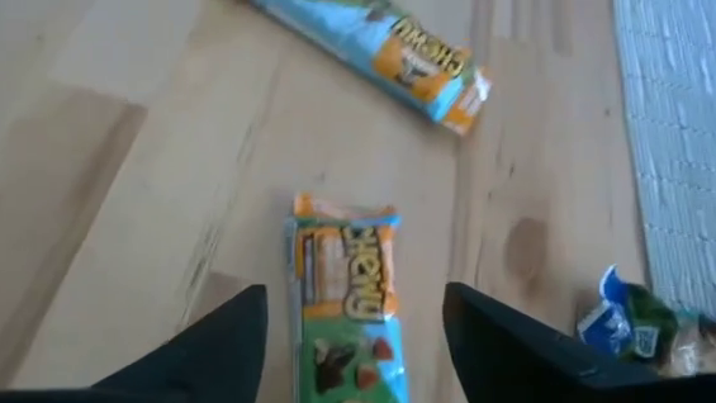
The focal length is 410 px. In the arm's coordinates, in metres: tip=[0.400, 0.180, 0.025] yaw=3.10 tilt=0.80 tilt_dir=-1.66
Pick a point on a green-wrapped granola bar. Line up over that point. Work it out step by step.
Green-wrapped granola bar: at (349, 331)
Going straight down, the gripper lands at: (349, 313)
Gap right in the image ≈ 0.000 m
Gap up in the image ≈ -0.005 m
Image right, in the arm's axes = (cos(yaw), sin(yaw)) = (cos(3.10), sin(3.10)) = (-0.999, 0.042)
Image up, in the arm's axes = (-sin(yaw), cos(yaw)) = (-0.042, -0.999)
Move = gap right * image right + gap up * image up = 0.000 * (-0.999, 0.042) + (-0.005) * (-0.042, -0.999) = (0.000, 0.005) m
New position = tip + move = (0.400, 0.180) + (0.000, 0.005) = (0.400, 0.185) m
Length of the move = sqrt(0.000^2 + 0.005^2) = 0.005 m
Already lined up (within 0.02 m)? 0.005 < 0.02, so yes
